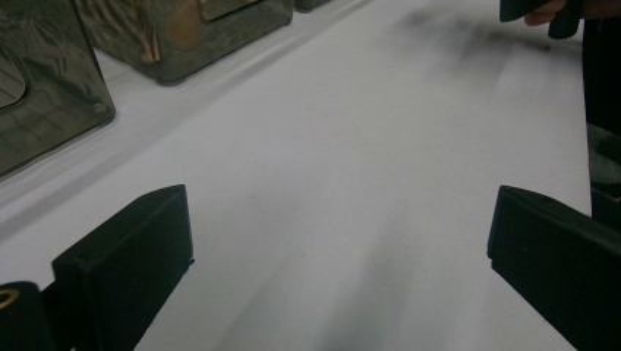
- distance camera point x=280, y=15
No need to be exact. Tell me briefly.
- About 275 millimeters.
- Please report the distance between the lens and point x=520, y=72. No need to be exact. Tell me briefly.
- Depth: 301 millimeters.
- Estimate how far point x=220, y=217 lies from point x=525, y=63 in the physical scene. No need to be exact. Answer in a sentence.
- It comes to 332 millimeters.
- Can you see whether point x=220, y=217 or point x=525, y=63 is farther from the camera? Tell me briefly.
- Farther: point x=525, y=63
